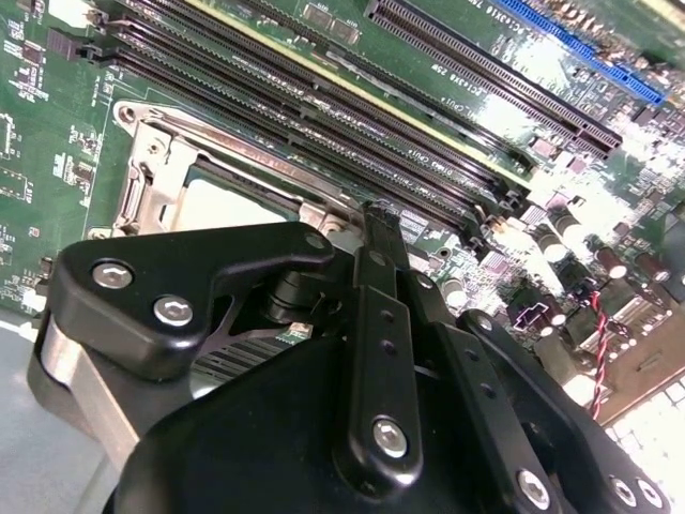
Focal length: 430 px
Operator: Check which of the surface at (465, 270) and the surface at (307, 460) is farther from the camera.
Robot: surface at (465, 270)
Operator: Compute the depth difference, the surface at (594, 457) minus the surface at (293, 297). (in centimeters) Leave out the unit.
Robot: -2.6
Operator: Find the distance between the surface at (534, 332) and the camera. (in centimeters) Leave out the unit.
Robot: 19.0
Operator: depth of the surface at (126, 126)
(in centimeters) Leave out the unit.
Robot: 14.6
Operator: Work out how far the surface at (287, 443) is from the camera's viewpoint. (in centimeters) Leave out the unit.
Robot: 6.4
